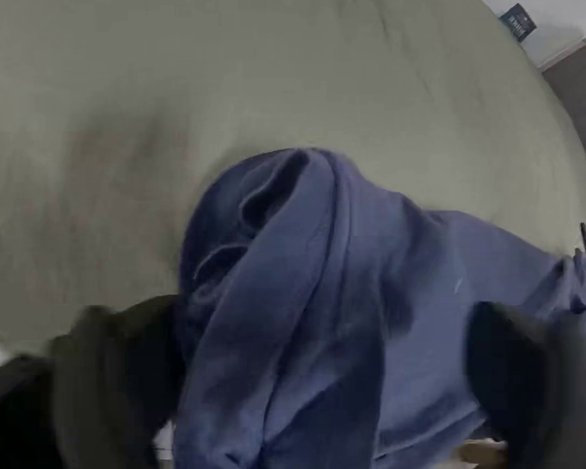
Q: quick q: pixel x=402, y=75 under 400 mm from the cam?
A: No
B: Yes
A: B
Q: If I drew a straight line from pixel x=559, y=137 to pixel x=583, y=250, how long would it be?
A: 346 mm
B: 170 mm
A: A
Q: How far away from the viewer does pixel x=511, y=143 sit?
A: 336 mm
B: 598 mm
A: A
